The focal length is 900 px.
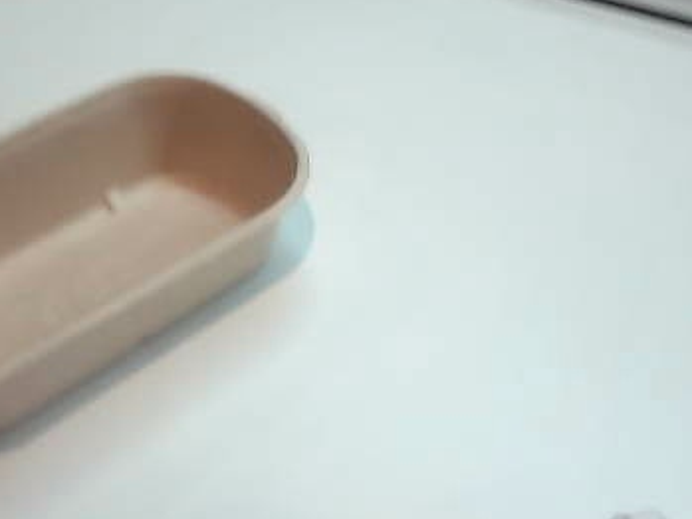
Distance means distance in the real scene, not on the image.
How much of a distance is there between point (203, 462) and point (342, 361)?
0.064m

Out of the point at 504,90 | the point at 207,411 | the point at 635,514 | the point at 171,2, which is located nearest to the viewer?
the point at 635,514

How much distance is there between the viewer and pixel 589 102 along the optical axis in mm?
458

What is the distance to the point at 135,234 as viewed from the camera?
392 millimetres

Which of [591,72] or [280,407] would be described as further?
[591,72]

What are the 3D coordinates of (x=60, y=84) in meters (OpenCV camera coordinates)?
(-0.151, -0.093, 0.473)

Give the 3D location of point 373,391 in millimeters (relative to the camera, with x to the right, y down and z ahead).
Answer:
(10, 49, 336)

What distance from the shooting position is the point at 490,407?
33.1 cm

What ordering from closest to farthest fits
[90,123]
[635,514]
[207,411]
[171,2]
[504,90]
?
[635,514] → [207,411] → [90,123] → [504,90] → [171,2]

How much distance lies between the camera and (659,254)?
384mm

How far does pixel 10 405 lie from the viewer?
305 mm

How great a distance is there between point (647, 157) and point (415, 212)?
4.65 inches

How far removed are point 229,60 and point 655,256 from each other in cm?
24.7

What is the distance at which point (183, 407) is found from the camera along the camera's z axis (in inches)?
13.07

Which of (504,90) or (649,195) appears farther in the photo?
(504,90)

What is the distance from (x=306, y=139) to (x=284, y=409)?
0.515 ft

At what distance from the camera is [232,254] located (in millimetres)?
334

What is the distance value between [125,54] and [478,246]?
23.3cm

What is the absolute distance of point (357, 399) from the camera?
1.096 ft

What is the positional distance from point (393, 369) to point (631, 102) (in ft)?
0.691

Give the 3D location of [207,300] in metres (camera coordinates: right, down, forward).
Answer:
(-0.056, 0.016, 0.362)

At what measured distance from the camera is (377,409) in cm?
33.0

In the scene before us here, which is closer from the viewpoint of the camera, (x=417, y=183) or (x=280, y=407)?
(x=280, y=407)
